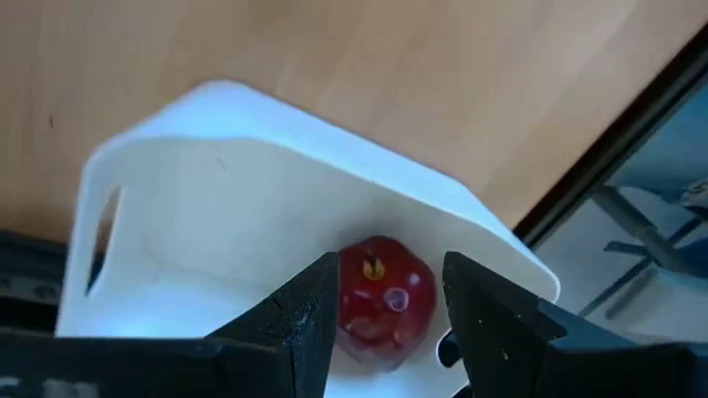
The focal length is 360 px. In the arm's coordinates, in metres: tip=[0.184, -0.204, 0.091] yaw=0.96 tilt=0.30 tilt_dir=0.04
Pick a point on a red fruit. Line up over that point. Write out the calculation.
Red fruit: pixel (382, 293)
Spot straight below the gripper: (344, 143)
Gap right in the image ≈ 0.009 m
Gap up in the image ≈ -0.060 m
Image right, in the arm's axes = (cos(yaw), sin(yaw)) = (cos(0.96), sin(0.96)) = (0.574, 0.819)
Image up, in the arm's axes = (-sin(yaw), cos(yaw)) = (-0.819, 0.574)
Move = gap right × image right + gap up × image up = 0.009 × (0.574, 0.819) + (-0.060) × (-0.819, 0.574) = (0.054, -0.027) m
Goal = tip + move = (0.184, -0.204) + (0.054, -0.027) = (0.238, -0.231) m
Distance to move = √(0.054² + (-0.027)²) = 0.060 m
Lined up to begin with (within 0.02 m)? 0.060 ≥ 0.02, so no
